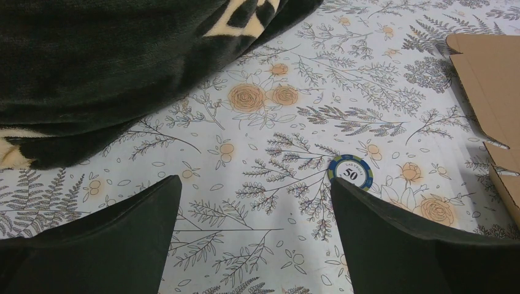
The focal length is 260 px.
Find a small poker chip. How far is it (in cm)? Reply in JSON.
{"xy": [349, 168], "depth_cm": 23.6}
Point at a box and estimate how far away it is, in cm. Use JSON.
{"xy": [486, 60], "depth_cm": 30.9}
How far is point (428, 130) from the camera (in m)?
0.264
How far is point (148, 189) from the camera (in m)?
0.122
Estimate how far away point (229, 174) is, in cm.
23.3
